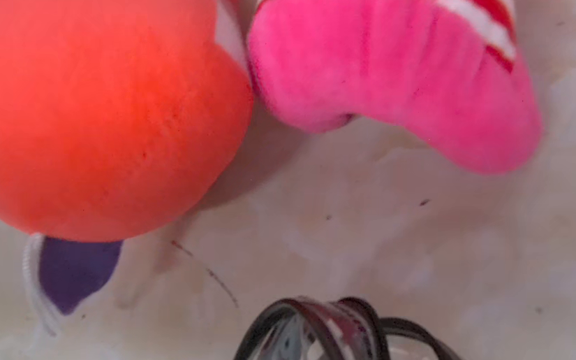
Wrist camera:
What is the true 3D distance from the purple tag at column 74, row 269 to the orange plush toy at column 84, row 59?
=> approximately 0.076 meters
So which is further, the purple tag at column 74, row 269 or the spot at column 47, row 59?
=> the purple tag at column 74, row 269
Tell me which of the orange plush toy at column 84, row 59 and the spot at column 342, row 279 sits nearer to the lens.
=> the orange plush toy at column 84, row 59
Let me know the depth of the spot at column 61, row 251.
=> approximately 0.183 meters
